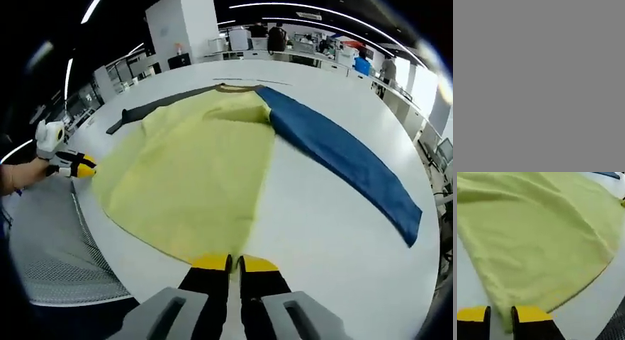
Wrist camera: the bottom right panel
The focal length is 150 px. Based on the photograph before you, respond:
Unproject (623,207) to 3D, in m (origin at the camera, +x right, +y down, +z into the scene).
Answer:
(0.208, -0.106, 0.313)

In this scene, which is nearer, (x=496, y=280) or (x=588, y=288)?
(x=496, y=280)

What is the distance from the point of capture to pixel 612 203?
0.989ft

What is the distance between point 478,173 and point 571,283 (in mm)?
231

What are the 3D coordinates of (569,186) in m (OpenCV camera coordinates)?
(0.064, -0.135, 0.281)

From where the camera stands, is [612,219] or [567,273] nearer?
[567,273]

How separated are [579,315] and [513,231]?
117 millimetres

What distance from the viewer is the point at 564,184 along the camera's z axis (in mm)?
280

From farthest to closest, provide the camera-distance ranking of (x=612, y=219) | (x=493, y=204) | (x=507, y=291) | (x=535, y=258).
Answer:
(x=612, y=219)
(x=493, y=204)
(x=535, y=258)
(x=507, y=291)

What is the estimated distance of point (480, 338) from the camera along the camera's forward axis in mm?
70

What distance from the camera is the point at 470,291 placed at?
0.399 feet

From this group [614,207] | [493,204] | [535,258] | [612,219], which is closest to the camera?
[535,258]

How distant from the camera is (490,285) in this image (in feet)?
0.425

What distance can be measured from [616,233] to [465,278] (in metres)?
0.235

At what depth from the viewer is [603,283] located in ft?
0.564

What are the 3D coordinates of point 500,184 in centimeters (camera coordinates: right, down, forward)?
(-6.1, -11.5, 21.8)

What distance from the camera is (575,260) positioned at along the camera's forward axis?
17.6cm

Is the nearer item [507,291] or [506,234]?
[507,291]

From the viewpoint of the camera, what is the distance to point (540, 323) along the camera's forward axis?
3.49 inches

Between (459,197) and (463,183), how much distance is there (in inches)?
1.50

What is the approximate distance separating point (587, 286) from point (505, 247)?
0.100 meters

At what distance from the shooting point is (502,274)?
139mm

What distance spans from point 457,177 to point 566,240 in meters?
0.206
